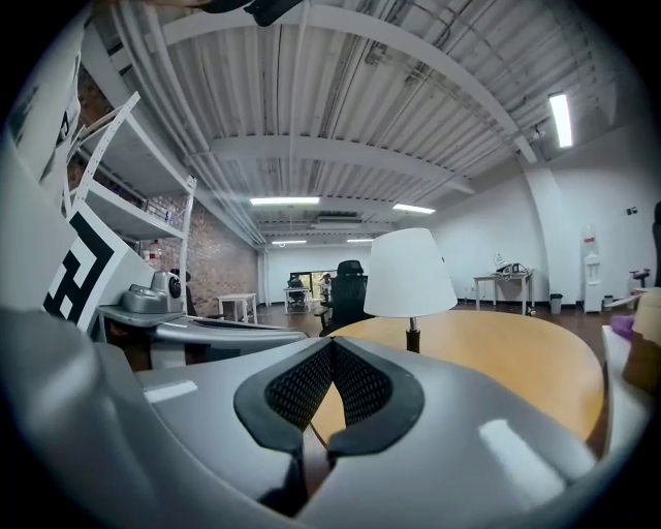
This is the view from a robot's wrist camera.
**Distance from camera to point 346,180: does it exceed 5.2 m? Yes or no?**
No

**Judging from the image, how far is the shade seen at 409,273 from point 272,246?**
Around 5.36 m

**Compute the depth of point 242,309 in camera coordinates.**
Around 3.82 m

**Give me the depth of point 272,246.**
Around 5.12 m

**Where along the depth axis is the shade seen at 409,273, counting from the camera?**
Around 0.28 m

